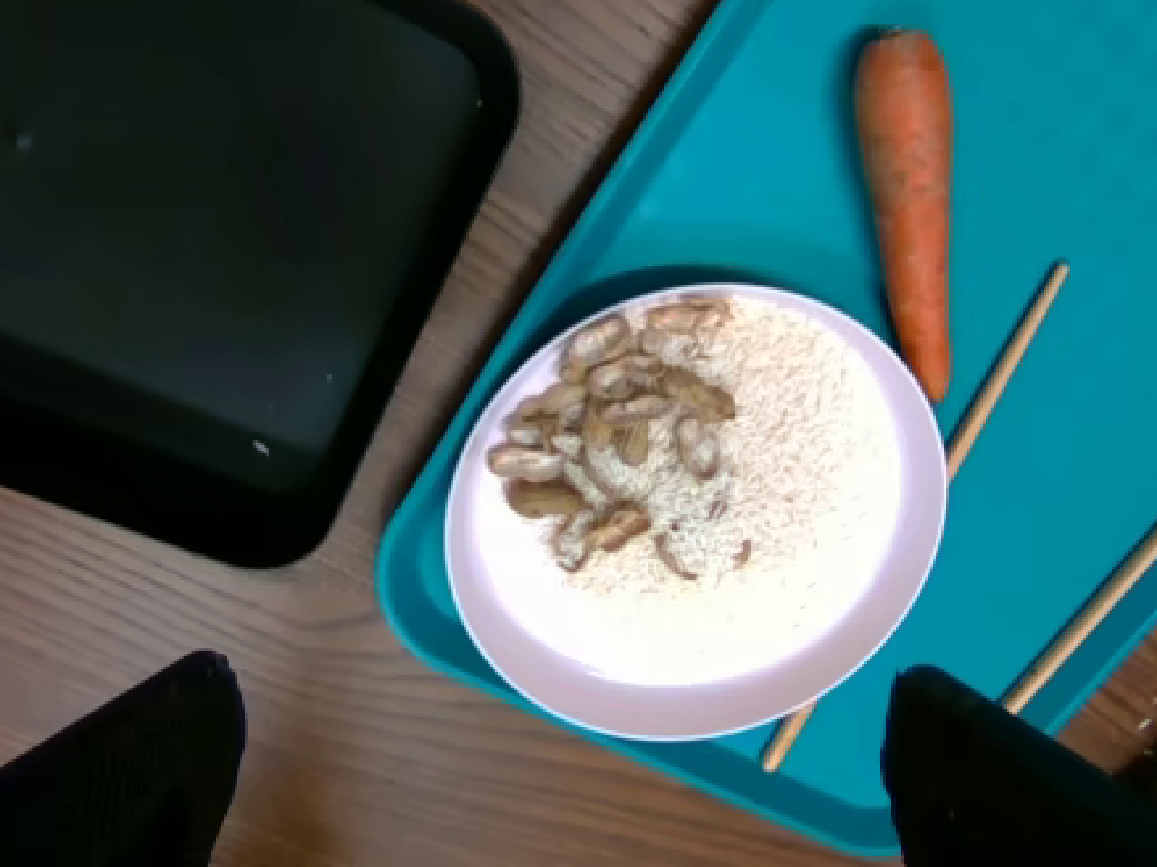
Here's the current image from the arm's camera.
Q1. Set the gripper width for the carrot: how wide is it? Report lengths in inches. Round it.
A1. 1 inch.

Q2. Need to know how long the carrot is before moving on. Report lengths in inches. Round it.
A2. 4 inches.

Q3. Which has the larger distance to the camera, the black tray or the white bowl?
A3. The white bowl.

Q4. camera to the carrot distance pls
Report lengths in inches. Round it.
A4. 10 inches.

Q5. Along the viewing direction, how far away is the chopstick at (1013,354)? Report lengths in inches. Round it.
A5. 13 inches.

